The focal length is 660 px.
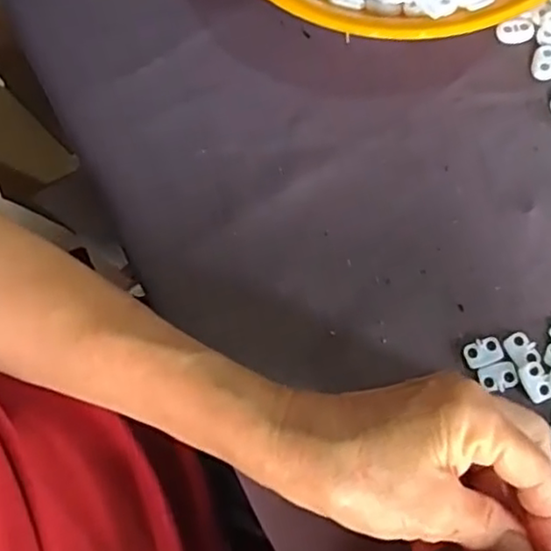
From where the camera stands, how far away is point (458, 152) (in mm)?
353

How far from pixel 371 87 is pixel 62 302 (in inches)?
8.20

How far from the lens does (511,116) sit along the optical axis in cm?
35.9

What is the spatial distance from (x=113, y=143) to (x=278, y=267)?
0.401ft

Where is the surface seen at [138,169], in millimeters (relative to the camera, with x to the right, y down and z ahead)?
(-75, -61, 372)

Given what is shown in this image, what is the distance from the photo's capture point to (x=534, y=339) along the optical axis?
0.319 m

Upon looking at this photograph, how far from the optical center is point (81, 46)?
15.67 inches

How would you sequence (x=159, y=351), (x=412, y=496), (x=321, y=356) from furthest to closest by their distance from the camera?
(x=321, y=356)
(x=159, y=351)
(x=412, y=496)

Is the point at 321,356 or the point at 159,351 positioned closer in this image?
the point at 159,351

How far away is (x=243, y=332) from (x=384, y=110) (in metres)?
0.150

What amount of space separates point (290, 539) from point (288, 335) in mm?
92

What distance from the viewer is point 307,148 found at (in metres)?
0.370

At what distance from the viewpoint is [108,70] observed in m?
0.394

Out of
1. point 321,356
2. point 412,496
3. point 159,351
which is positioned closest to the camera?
point 412,496

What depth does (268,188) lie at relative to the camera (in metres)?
0.362

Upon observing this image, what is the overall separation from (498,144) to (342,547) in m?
0.222

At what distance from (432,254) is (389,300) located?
0.034 meters

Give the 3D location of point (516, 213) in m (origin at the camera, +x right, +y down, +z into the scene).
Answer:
(0.130, -0.034, 0.340)

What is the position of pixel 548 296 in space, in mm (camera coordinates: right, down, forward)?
(139, 10, 325)

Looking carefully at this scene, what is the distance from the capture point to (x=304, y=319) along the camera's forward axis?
337mm

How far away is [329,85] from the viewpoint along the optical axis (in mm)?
380
